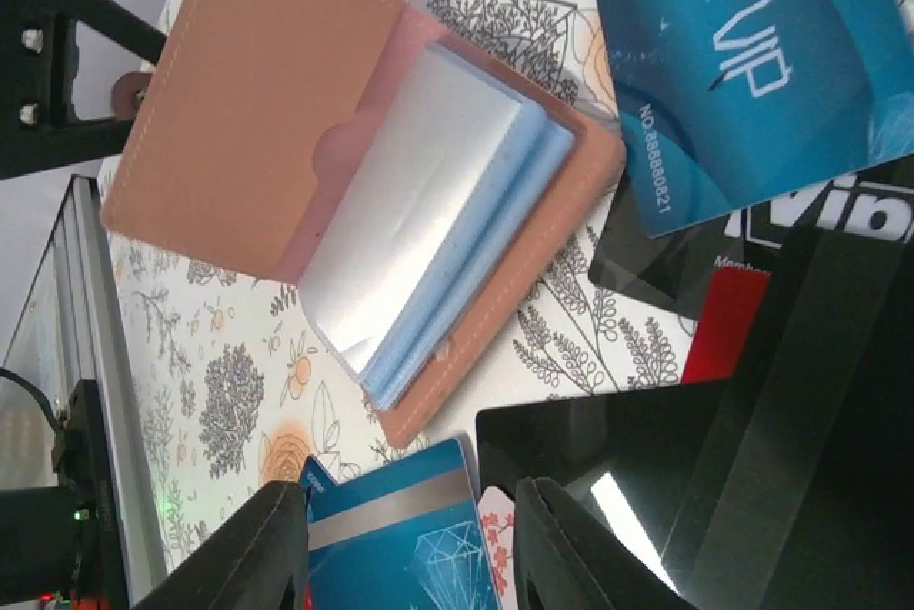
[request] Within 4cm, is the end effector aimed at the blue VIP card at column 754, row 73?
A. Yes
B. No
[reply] B
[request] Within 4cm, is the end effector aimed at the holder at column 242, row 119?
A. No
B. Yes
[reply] A
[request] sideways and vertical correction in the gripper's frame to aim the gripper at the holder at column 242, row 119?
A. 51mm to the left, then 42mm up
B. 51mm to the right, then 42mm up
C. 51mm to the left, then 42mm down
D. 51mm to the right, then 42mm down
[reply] A
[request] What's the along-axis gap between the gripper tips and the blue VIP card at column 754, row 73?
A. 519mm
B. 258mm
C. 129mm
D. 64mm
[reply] D
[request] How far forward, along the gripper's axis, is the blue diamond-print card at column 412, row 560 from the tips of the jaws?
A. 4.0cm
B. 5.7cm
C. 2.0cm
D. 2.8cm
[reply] B
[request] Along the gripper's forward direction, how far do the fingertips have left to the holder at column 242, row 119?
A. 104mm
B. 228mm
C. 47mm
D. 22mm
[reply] A
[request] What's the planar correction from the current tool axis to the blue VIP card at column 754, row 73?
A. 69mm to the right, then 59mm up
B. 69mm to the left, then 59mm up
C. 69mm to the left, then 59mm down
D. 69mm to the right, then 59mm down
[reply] A
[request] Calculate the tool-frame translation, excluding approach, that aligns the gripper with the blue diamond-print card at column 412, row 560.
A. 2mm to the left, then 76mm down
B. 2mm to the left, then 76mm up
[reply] A
